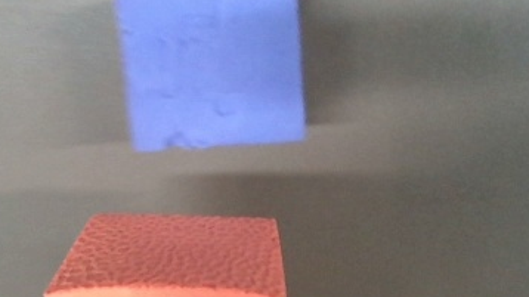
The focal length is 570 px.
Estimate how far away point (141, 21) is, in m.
0.193
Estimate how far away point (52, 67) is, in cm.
26.0
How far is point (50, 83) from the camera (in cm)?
26.2
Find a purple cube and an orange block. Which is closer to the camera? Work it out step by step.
Purple cube: pixel (210, 62), depth ≈ 19.5 cm
Orange block: pixel (167, 280), depth ≈ 14.4 cm
Depths: 14.4 < 19.5
Closer: orange block
